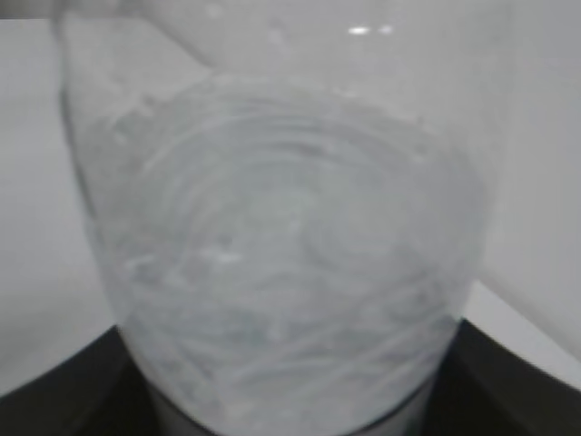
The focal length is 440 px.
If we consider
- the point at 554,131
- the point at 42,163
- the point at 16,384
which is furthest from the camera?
the point at 42,163

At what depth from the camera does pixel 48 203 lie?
41.3cm

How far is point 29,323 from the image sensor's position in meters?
0.309

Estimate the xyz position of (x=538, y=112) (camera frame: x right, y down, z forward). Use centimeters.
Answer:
(20.5, -7.4, 37.4)

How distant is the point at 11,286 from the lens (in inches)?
13.06

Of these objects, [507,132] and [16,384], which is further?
[507,132]

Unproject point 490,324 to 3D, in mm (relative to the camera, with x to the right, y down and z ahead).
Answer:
(174, 108, 394)

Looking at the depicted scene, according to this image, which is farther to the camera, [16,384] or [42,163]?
[42,163]

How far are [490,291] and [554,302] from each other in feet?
0.174

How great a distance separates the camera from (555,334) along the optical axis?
402 mm

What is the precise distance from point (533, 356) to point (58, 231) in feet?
1.364

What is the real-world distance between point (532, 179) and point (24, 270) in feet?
1.399

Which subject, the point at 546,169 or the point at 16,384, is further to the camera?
the point at 546,169

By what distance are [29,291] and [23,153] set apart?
19.9 cm

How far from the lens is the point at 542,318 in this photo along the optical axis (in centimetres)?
41.7

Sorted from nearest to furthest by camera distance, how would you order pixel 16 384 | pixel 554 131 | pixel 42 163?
1. pixel 16 384
2. pixel 554 131
3. pixel 42 163

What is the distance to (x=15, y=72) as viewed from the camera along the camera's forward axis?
0.615m

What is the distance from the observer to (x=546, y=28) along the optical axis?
0.349 m

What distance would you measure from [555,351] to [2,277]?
451mm

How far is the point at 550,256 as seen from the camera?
1.317ft

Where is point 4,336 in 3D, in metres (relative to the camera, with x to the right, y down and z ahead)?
(-0.192, 0.090, 0.298)

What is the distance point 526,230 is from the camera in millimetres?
411

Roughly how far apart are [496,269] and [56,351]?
1.275 feet
